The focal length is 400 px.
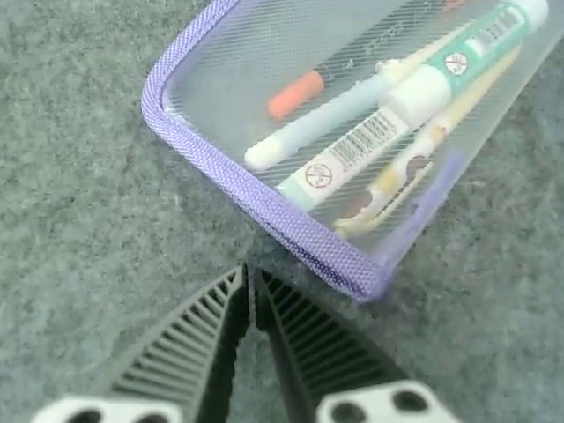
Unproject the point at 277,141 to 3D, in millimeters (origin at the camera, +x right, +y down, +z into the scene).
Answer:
(-1, -30, 169)

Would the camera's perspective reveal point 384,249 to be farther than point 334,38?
No

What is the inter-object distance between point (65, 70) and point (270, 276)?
0.13m

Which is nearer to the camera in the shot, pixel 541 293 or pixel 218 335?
pixel 218 335

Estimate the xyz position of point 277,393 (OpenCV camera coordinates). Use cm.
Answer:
(-0.1, 6.6, 14.6)

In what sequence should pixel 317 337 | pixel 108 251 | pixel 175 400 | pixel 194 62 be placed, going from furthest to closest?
pixel 194 62 > pixel 108 251 > pixel 317 337 > pixel 175 400

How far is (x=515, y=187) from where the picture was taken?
17.7cm

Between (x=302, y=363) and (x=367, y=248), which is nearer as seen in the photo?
(x=302, y=363)

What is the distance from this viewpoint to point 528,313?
6.39 inches

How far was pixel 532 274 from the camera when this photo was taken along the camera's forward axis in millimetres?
167

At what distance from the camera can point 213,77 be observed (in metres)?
0.18

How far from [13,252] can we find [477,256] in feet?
0.60

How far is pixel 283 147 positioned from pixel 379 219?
50mm

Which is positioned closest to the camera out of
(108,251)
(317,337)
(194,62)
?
(317,337)

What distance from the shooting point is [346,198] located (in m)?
0.16

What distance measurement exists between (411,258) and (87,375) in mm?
131

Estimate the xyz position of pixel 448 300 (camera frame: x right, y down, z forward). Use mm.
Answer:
(68, 36, 161)

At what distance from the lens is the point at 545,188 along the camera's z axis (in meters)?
0.18

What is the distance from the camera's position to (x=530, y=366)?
0.16 meters

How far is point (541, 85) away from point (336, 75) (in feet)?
0.33

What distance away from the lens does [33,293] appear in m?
0.15

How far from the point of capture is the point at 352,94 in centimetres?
17.8

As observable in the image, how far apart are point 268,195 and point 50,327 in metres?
0.09
